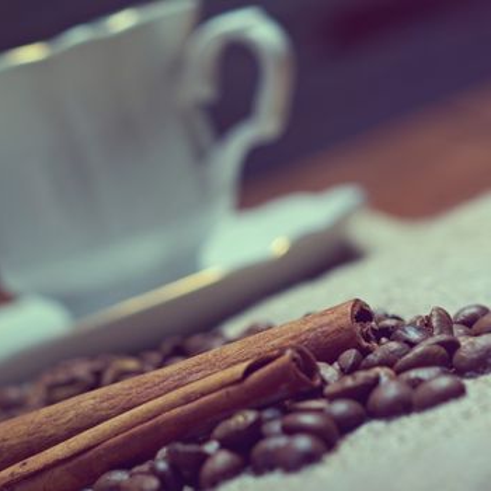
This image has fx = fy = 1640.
more distant of the white saucer @ (157,312) / the roasted coffee bean @ (422,358)	white saucer
deeper of point (474,385) and the cup handle @ (267,83)	cup handle @ (267,83)
the cinnamon stick @ (173,378) range from camera (m)	0.345
distance the white saucer @ (157,312) to the cinnamon stick @ (173,378) (m)	0.083
more distant of point (122,213) / point (369,371)	point (122,213)
camera-to-point (100,45) distance (m)	0.438
